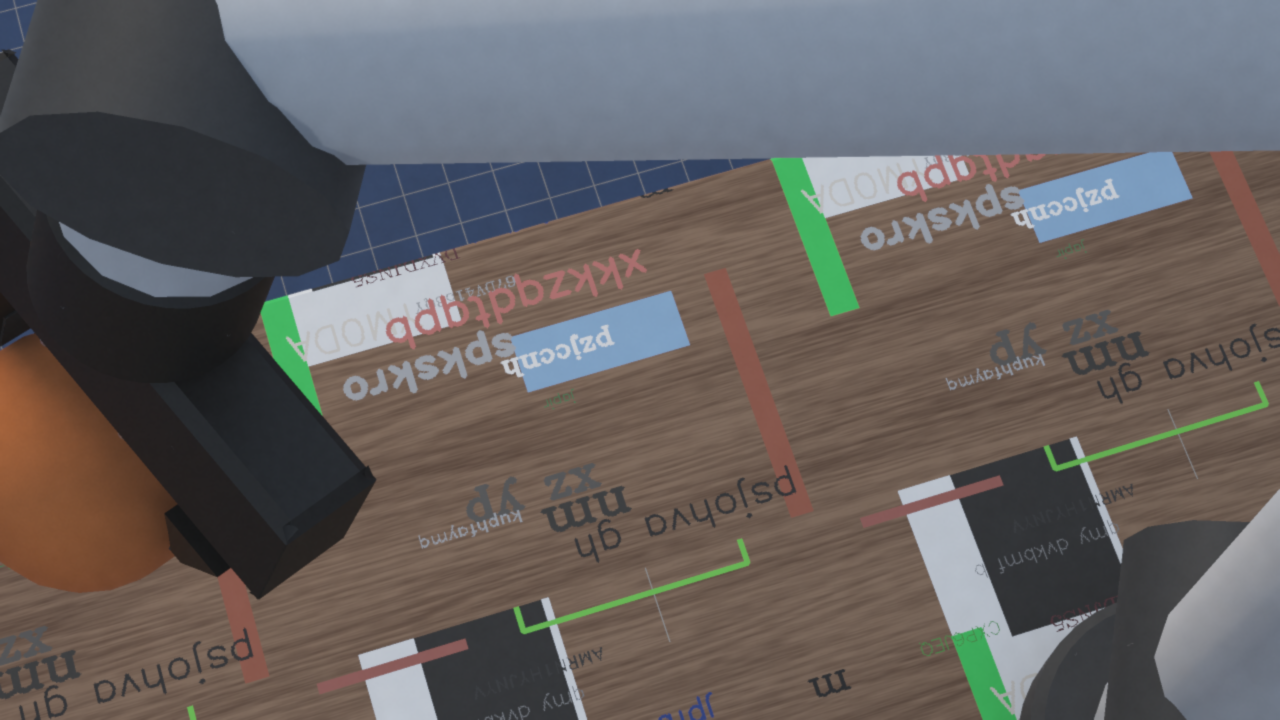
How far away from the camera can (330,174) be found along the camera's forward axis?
468mm

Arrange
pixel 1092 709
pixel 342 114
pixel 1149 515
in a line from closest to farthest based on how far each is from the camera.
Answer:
pixel 342 114 < pixel 1092 709 < pixel 1149 515

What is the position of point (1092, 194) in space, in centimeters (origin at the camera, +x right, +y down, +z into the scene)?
(17.3, -6.3, 88.3)

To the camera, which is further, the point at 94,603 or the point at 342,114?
the point at 94,603

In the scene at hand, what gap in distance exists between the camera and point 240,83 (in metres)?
0.455

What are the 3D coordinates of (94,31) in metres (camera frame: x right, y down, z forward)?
(-0.108, -0.065, 0.458)

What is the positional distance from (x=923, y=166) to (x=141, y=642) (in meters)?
0.342

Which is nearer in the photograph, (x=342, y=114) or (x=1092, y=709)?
(x=342, y=114)

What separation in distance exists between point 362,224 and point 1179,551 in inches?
42.02

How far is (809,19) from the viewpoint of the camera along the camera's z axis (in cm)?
38.0

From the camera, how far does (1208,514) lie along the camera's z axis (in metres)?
0.837

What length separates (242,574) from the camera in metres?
0.613

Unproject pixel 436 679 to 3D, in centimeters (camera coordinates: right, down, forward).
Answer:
(-7.2, 11.2, 81.0)

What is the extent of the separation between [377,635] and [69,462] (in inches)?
7.66

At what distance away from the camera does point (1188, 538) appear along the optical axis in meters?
0.695

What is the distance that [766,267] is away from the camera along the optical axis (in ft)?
2.852

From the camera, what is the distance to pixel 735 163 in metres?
1.709

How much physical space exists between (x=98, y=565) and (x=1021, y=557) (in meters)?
0.338

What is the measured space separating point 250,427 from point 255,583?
4.7 cm

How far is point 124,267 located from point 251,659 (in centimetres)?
30.5

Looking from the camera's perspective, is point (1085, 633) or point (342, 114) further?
point (1085, 633)

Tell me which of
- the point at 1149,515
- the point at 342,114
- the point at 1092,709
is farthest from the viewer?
the point at 1149,515

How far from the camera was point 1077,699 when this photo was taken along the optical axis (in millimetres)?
775
